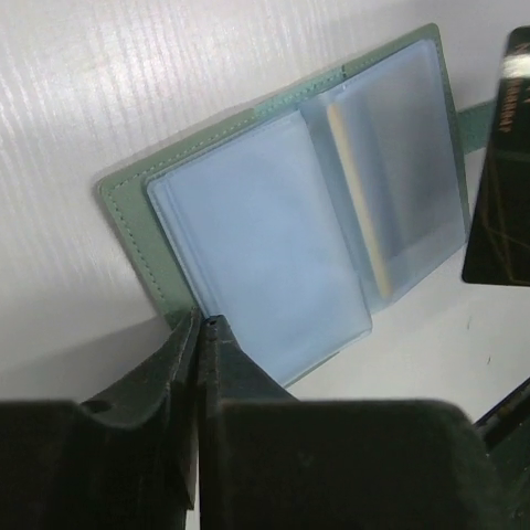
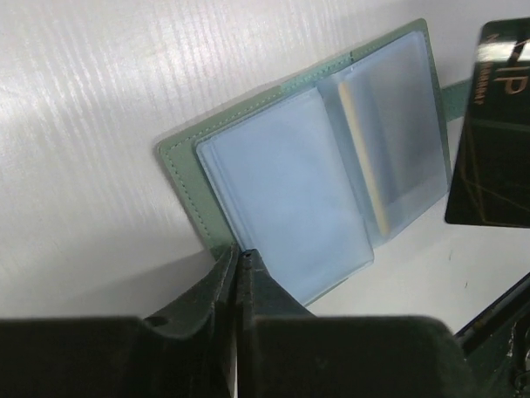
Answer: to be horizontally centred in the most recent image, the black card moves left.
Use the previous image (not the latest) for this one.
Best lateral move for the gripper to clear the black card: left.
